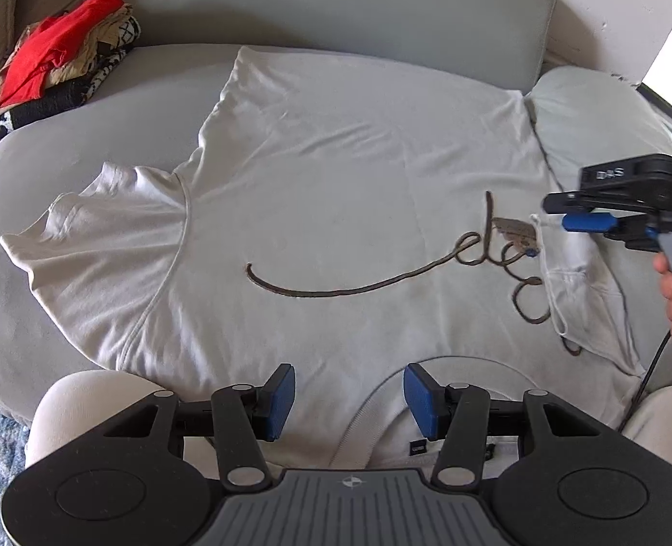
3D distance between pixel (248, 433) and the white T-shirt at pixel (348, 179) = 0.260 m
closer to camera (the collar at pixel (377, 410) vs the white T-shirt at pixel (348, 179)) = the collar
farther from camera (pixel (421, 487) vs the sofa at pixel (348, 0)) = the sofa at pixel (348, 0)
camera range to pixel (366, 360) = 0.195 m
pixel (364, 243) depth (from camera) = 0.255 m
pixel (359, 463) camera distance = 0.164 m
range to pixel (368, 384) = 0.186 m
